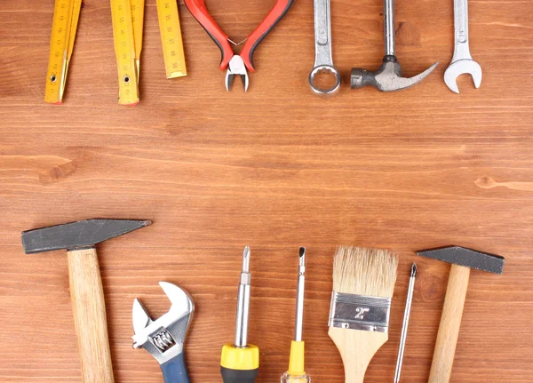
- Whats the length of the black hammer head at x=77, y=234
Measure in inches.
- At full length, the black hammer head at x=77, y=234 measures close to 4.5 inches.
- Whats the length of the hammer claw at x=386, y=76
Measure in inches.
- At full length, the hammer claw at x=386, y=76 measures close to 2.8 inches.
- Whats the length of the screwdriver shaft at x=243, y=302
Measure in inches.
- At full length, the screwdriver shaft at x=243, y=302 measures close to 3.3 inches.
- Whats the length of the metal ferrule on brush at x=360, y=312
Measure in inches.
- At full length, the metal ferrule on brush at x=360, y=312 measures close to 2.0 inches.
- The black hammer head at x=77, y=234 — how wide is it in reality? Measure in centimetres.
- Width-wise, the black hammer head at x=77, y=234 comes in at 2.2 centimetres.
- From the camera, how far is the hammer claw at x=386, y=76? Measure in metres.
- Seen from the camera, the hammer claw at x=386, y=76 lies at a depth of 0.752 metres.
